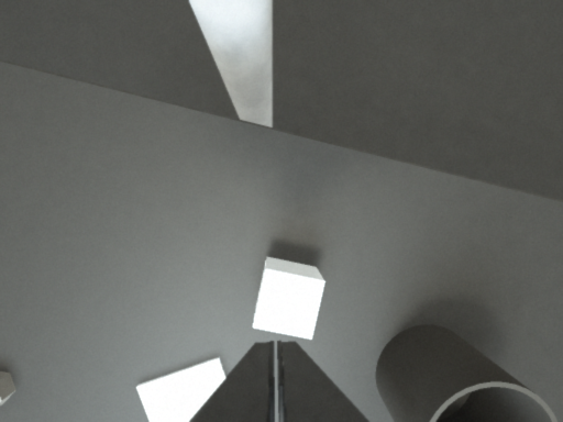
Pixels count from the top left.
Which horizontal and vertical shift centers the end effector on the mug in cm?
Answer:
10.9 cm to the right, 5.2 cm down
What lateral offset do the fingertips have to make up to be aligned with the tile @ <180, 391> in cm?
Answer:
7.6 cm to the left
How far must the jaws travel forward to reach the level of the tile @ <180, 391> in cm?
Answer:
approximately 14.0 cm
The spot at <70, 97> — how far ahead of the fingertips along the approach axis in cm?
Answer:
approximately 13.6 cm
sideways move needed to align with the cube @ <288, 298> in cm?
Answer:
0.9 cm to the right
